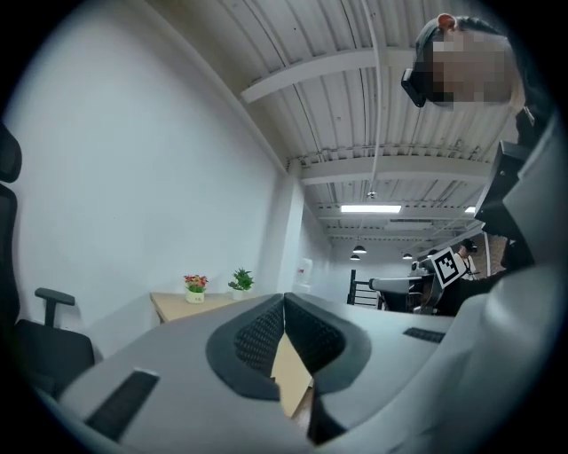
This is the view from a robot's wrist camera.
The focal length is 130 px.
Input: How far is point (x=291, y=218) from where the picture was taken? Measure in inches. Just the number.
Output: 97.1
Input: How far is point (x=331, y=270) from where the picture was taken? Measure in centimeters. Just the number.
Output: 594.9
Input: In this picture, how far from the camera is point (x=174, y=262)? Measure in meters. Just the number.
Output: 0.947
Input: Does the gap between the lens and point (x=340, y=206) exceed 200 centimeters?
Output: yes
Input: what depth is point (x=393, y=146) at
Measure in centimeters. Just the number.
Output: 200.1
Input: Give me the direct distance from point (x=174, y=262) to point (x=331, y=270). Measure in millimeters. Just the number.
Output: 6133
